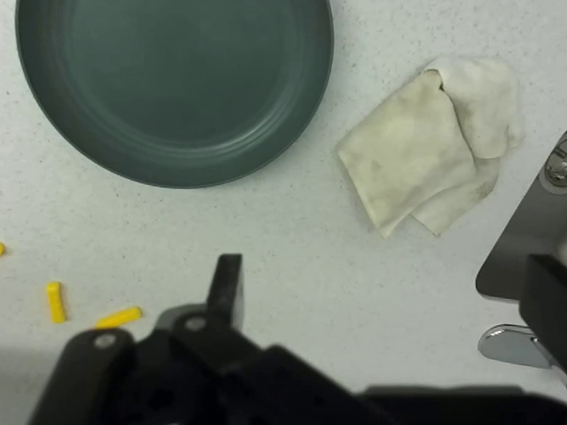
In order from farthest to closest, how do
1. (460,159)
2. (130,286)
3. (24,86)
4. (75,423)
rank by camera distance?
1. (130,286)
2. (460,159)
3. (24,86)
4. (75,423)

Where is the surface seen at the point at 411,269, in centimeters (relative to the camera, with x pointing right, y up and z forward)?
(15.6, -6.9, 63.6)

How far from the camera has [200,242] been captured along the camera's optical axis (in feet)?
1.881

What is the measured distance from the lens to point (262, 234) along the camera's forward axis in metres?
0.578

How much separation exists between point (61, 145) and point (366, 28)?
12.00 inches

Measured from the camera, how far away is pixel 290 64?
469mm

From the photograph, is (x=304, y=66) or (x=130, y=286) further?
(x=130, y=286)

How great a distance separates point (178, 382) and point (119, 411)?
16 mm

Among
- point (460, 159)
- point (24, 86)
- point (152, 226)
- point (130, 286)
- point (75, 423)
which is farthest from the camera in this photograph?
point (130, 286)

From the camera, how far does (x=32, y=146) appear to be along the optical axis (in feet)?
1.595

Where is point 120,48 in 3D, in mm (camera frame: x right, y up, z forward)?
(-141, 142, 444)

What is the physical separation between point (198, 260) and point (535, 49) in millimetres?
409

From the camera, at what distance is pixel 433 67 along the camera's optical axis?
1.549ft

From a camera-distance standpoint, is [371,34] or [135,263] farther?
[135,263]

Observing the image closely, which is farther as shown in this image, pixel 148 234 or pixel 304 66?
pixel 148 234

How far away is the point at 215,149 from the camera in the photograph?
0.499m

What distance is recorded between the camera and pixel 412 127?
0.494 metres

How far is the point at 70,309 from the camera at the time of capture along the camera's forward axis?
0.601 meters

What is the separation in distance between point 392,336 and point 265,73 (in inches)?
15.93

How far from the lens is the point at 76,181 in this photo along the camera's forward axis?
20.16 inches

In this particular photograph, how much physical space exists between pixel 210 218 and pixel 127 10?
223mm

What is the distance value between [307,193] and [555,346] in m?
0.420

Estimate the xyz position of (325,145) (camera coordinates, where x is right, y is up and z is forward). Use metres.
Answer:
(0.042, 0.068, 0.526)
